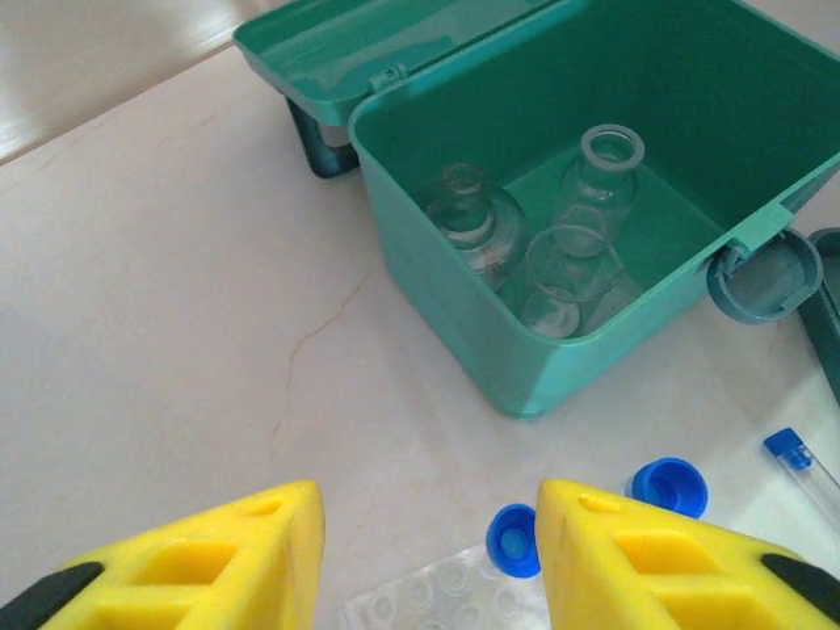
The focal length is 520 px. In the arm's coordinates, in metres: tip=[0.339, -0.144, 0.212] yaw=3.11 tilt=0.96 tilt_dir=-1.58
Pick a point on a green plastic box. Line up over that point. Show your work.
Green plastic box: at (436, 84)
Spot straight below the gripper: (447, 568)
Offset right in the image ≈ 0.004 m
Offset up in the image ≈ 0.215 m
Image right, in the arm's axes = (cos(yaw), sin(yaw)) = (cos(3.11), sin(3.11)) = (-1.000, 0.032)
Image up, in the arm's axes = (-sin(yaw), cos(yaw)) = (-0.032, -1.000)
Move = offset right * image right + offset up * image up = 0.004 * (-1.000, 0.032) + 0.215 * (-0.032, -1.000) = (-0.011, -0.215) m
New position = tip + move = (0.339, -0.144) + (-0.011, -0.215) = (0.328, -0.359) m
Length of the move = sqrt((-0.011)^2 + (-0.215)^2) = 0.215 m
Lined up already (within 0.02 m)? 0.215 >= 0.02, so no
